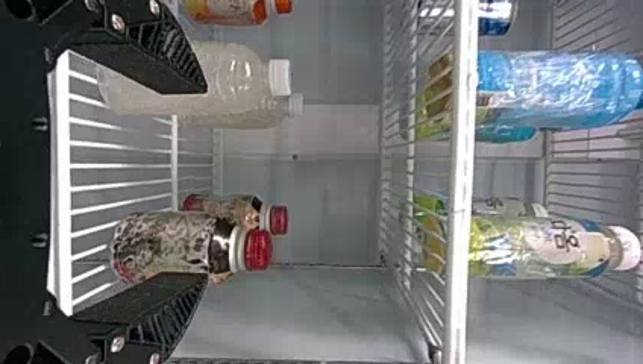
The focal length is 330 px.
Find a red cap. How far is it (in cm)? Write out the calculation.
Location: (258, 238)
Opposite edges: (258, 229), (258, 269)
Apparent size = 269 - 229 = 40 px
Actual size ≈ 3.5 cm
Distance = focal length × actual size / apparent size = 330 × 3.5 / 40 = 28.9 cm
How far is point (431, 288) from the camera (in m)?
0.297
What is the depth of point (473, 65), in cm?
22.1
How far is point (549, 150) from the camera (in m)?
0.547
